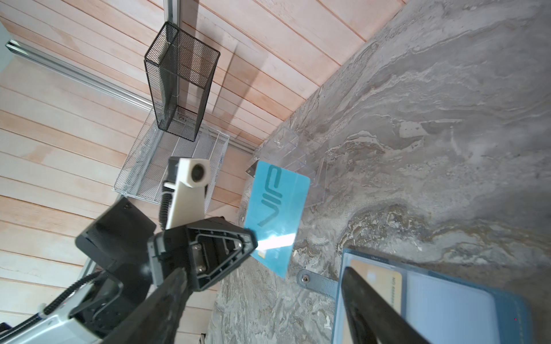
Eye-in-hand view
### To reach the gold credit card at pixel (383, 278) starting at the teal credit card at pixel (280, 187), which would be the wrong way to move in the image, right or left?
left

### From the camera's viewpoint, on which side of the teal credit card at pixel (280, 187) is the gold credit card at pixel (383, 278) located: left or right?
right

